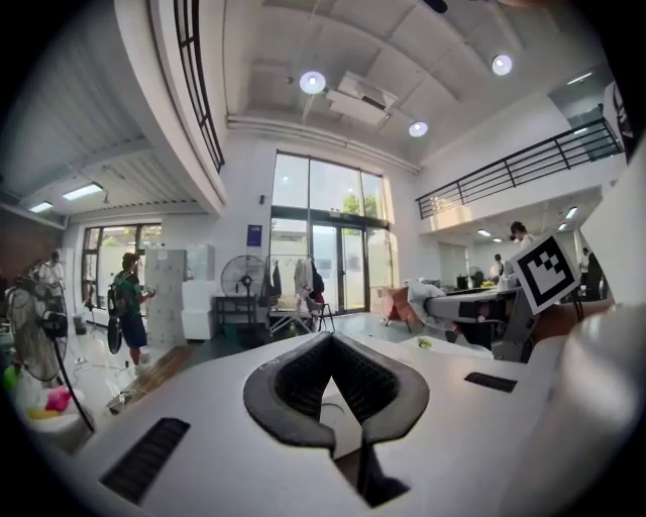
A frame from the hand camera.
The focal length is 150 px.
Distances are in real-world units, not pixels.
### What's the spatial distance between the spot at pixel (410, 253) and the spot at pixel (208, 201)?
Approximately 17.1 feet

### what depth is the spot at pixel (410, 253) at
Approximately 14.7 feet

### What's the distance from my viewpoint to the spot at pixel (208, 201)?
Approximately 6.9 feet

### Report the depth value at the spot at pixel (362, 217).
Approximately 14.1 feet

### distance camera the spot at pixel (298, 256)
Approximately 11.5 feet

